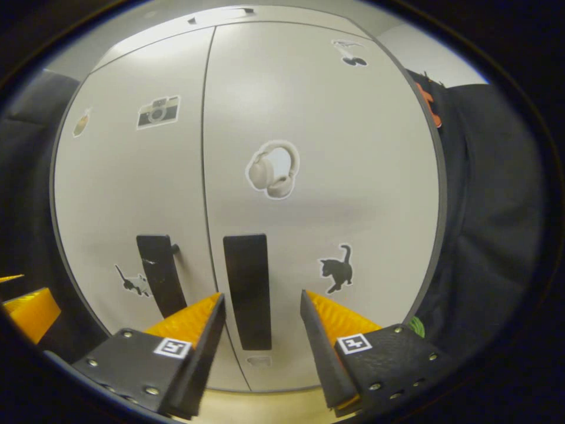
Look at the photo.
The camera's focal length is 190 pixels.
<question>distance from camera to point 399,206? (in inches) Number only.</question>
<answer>6.7</answer>
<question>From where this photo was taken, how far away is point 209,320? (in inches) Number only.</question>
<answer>3.7</answer>
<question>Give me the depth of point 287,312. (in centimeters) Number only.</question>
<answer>17.1</answer>
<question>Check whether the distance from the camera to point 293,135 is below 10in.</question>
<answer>yep</answer>
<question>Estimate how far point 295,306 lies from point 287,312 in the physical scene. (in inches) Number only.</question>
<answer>0.5</answer>
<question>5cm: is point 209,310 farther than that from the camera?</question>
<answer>yep</answer>
